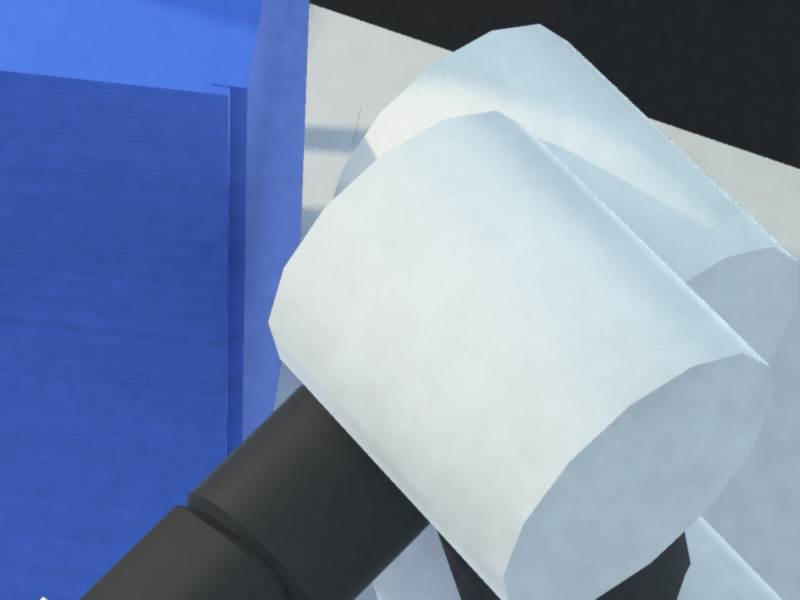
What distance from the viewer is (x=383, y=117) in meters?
1.054

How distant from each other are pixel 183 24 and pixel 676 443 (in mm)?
217

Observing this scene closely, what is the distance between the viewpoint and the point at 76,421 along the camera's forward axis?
119.9 centimetres

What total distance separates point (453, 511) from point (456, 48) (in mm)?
1080

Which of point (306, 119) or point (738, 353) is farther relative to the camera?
point (306, 119)

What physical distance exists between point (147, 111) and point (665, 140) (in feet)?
0.543

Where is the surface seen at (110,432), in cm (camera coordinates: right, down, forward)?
(-10.5, 4.8, 120.2)

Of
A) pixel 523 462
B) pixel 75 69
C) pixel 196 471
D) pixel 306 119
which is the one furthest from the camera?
pixel 306 119

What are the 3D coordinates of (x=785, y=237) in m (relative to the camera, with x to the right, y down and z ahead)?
(0.167, -0.027, 1.444)

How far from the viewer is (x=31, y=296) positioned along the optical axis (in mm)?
1142

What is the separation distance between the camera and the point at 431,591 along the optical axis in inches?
45.54

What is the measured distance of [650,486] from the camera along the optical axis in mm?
987

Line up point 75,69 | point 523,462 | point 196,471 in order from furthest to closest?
point 196,471 > point 75,69 > point 523,462

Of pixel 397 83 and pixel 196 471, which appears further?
pixel 397 83

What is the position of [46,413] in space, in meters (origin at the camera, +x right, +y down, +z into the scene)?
(-0.127, 0.041, 1.197)

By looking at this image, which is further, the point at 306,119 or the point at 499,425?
the point at 306,119

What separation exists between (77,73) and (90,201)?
2.42 inches

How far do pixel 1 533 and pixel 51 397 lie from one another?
0.096m

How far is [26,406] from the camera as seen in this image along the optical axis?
47.04 inches

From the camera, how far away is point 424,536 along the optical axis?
3.797 ft

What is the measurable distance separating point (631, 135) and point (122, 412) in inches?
9.53

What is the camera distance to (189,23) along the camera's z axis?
1.064 m

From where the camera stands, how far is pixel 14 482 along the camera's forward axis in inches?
48.63
